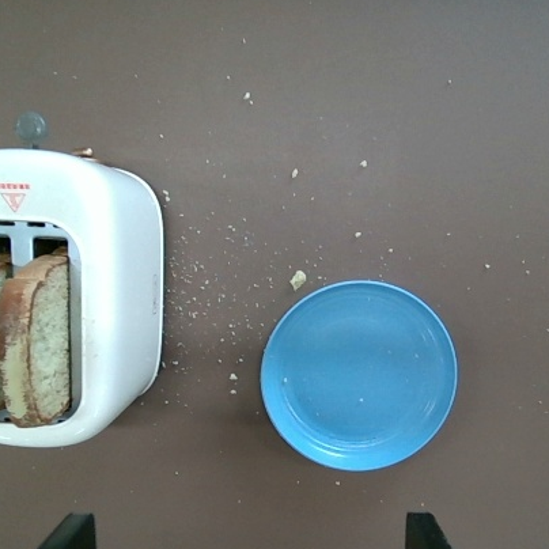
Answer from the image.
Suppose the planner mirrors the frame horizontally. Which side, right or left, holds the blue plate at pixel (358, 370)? left
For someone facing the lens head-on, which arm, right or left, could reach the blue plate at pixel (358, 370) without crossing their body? left
